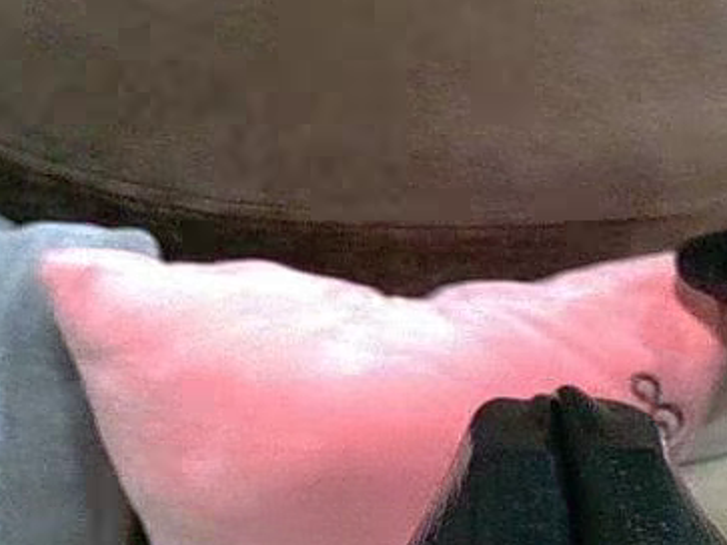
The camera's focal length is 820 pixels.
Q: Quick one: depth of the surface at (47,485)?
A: 0.341 m
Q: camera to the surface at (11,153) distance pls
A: 0.366 m
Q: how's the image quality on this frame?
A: It's soft and grainy, with visible compression blockiness.
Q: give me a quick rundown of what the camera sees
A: A pink pillow lies across the middle of the view, with a curly dark mark near its right side. Behind it is a large brown surface with a seam, and there's grey fabric at the left. Dark gripper-like parts show at the bottom and right edges.
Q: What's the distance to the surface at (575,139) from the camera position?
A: 0.342 m
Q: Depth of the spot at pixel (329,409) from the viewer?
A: 0.281 m
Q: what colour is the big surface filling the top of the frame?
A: It's brown.
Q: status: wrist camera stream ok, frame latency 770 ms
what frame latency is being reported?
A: 770 ms
